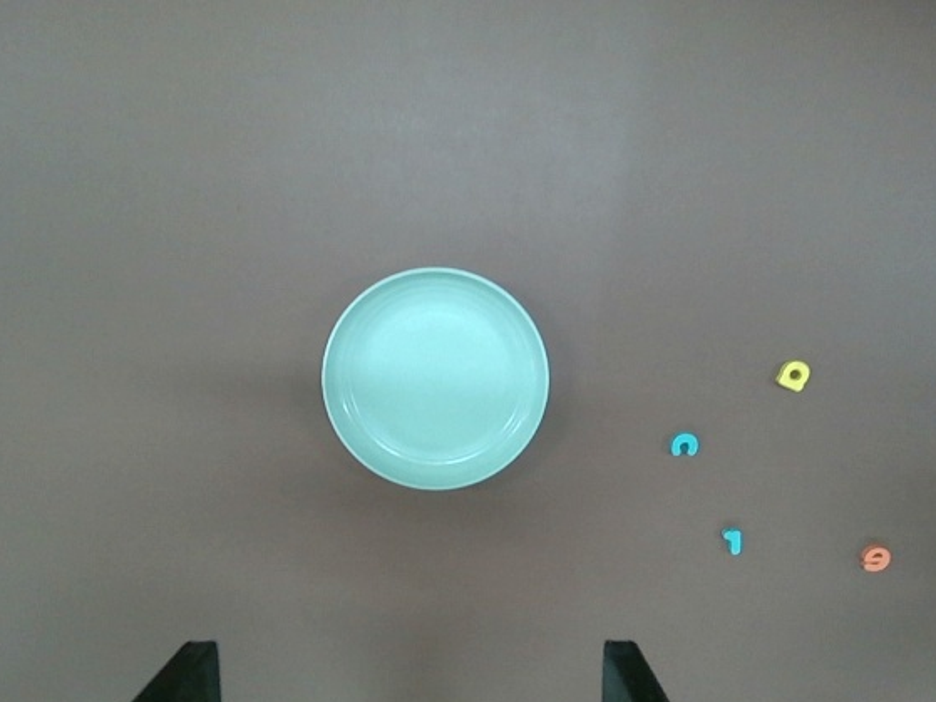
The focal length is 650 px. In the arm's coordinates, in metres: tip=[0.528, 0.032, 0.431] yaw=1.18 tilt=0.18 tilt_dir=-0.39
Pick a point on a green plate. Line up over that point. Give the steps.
Green plate: at (436, 377)
Going straight down, the gripper lands at: (441, 349)
Error right in the image ≈ -0.005 m
Error up in the image ≈ -0.026 m
Image right, in the arm's axes = (cos(yaw), sin(yaw)) = (cos(1.18), sin(1.18)) = (0.381, 0.925)
Image up, in the arm's axes = (-sin(yaw), cos(yaw)) = (-0.925, 0.381)
Move = error right × image right + error up × image up = -0.005 × (0.381, 0.925) + (-0.026) × (-0.925, 0.381) = (0.022, -0.015) m
Target = tip + move = (0.528, 0.032) + (0.022, -0.015) = (0.550, 0.017) m
Distance to move = √(0.022² + (-0.015)²) = 0.027 m
Lined up already (within 0.02 m)? 0.027 ≥ 0.02, so no
